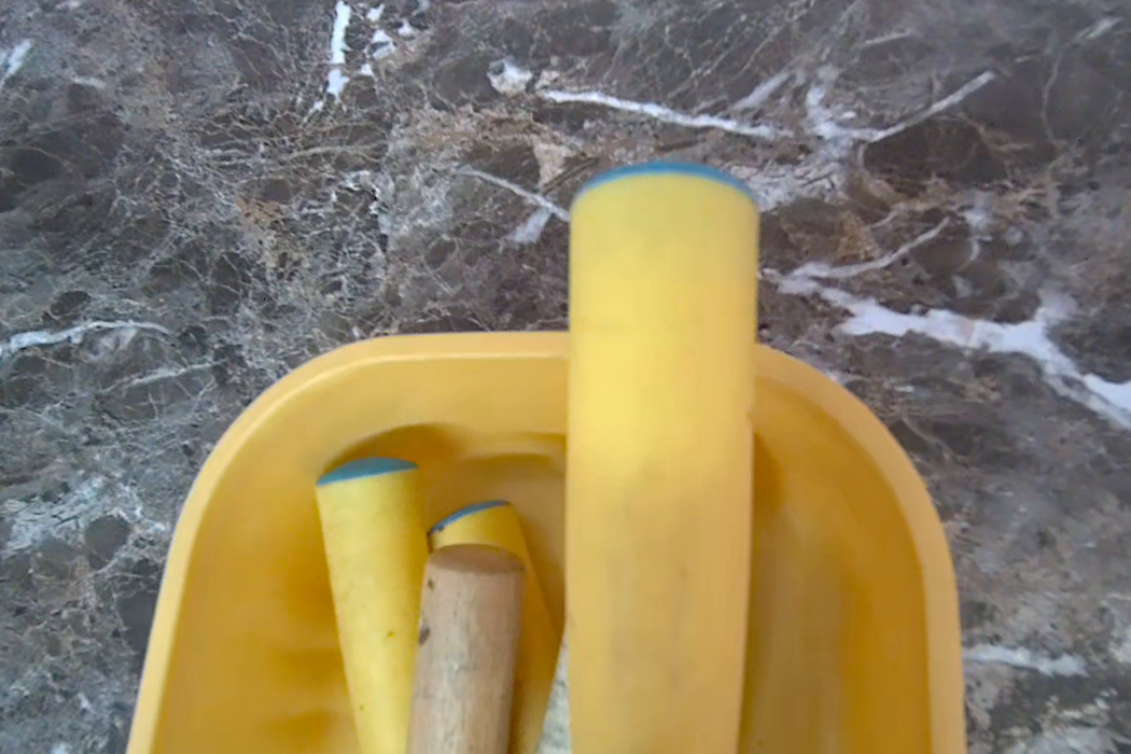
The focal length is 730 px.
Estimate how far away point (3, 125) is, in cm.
29.4
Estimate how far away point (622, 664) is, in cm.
8.3
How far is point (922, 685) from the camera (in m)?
0.131
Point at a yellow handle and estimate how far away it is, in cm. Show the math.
Position in the image: (665, 220)
Endpoints: (565, 610), (745, 613)
Apparent span = √((745 − 565)² + (613 − 610)²) = 180 px
Real span ≈ 2.2 cm
Depth = focal length × real span ÷ apparent span = 730 × 2.2 ÷ 180 = 8.9 cm
